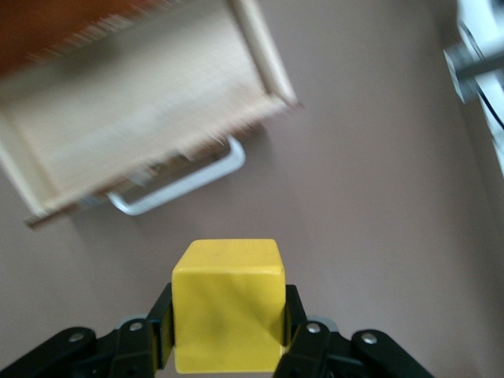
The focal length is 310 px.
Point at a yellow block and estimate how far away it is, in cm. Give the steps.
Pixel: (228, 283)
Endpoints: (173, 307), (284, 304)
Span in pixels = √((284 − 173)² + (307 − 304)²) = 111 px
True span ≈ 4.9 cm
Depth = focal length × true span ÷ span in pixels = 310 × 4.9 ÷ 111 = 13.7 cm
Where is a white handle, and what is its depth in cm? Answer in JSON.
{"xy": [233, 161], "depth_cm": 37.9}
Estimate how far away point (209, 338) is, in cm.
13.6
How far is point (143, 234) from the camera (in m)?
0.524
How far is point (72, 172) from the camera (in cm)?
38.0
